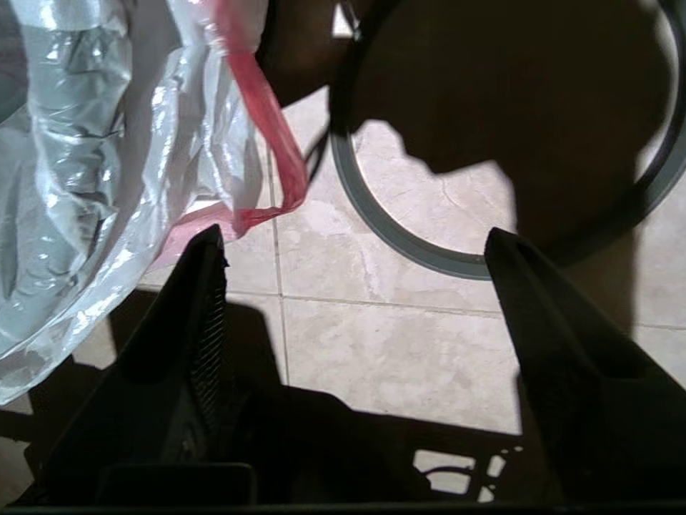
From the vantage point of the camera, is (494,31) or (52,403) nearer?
(494,31)

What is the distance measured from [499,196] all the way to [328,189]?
5.56 inches

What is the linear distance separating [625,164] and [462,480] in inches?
15.70

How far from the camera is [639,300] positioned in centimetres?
40.7

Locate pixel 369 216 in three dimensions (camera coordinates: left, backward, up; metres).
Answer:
(-0.022, -0.396, 0.035)

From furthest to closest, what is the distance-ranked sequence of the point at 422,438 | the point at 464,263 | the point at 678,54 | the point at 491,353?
the point at 422,438 > the point at 491,353 > the point at 464,263 > the point at 678,54

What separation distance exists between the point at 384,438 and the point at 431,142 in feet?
1.140

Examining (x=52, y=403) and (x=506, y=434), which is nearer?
(x=506, y=434)

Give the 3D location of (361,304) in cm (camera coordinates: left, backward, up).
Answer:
(-1.7, -45.1, -4.6)

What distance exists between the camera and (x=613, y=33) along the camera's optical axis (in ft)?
1.021

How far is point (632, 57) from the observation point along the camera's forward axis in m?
0.317

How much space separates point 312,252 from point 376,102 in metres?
0.147

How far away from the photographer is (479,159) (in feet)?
1.197

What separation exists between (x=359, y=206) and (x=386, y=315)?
0.120m

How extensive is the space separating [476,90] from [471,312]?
0.661 ft

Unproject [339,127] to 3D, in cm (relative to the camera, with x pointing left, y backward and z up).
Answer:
(0.4, -36.5, 10.3)

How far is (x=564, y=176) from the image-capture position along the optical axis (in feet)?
1.192

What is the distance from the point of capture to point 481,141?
35.7 cm

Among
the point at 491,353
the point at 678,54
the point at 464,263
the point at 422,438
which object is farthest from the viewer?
the point at 422,438

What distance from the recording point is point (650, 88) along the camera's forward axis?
0.325 metres

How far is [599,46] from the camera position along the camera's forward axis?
1.036ft

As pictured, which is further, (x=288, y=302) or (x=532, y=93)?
(x=288, y=302)

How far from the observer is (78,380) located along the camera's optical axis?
0.563 meters
